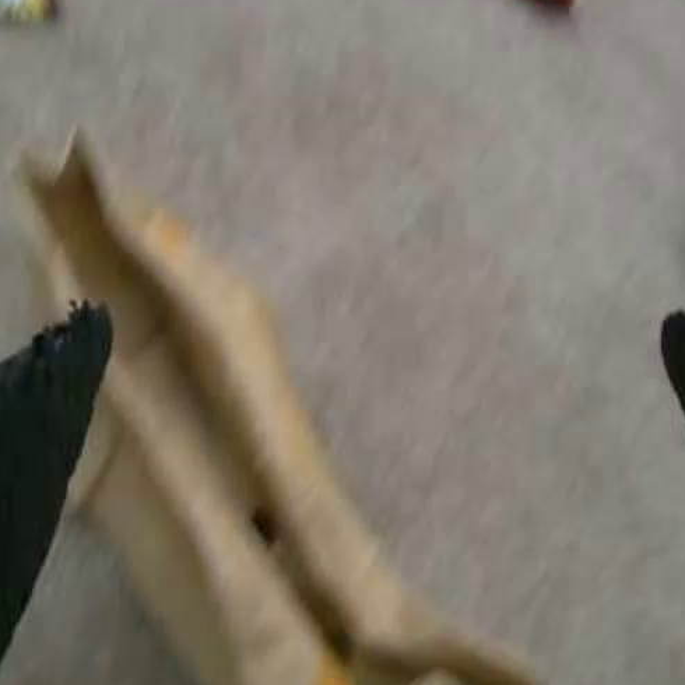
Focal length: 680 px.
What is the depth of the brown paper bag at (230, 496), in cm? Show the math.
Real size ~ 7.1 cm
Endpoints: (126, 571), (317, 434)
Size in pixels = sqrt((317 - 126)**2 + (571 - 434)**2) = 235 px
Depth = focal length * real size / size in pixels = 680 * 7.1 / 235 = 20.5 cm
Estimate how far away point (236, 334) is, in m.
0.204
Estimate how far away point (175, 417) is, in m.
0.197
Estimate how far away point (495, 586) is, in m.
0.284
